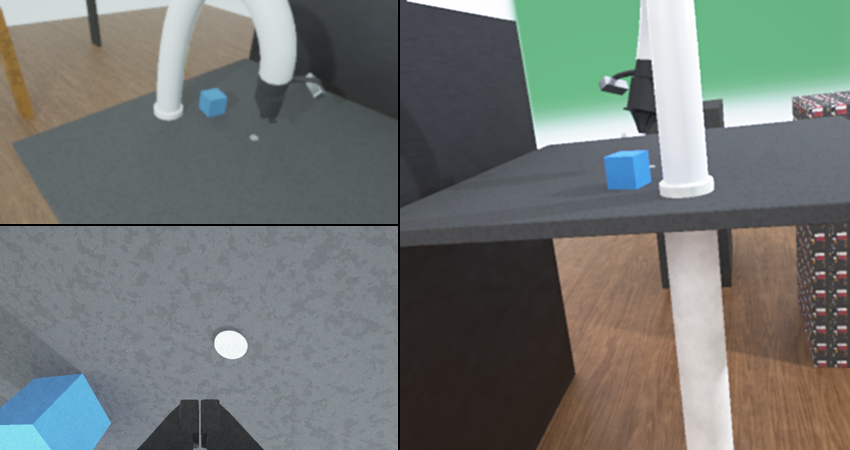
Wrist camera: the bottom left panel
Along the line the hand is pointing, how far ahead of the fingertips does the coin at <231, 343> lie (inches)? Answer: approx. 2.7 in
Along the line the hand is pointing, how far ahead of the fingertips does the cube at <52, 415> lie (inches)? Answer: approx. 2.1 in
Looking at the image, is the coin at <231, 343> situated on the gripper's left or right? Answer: right
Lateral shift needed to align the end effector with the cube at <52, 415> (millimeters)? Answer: left by 113 mm
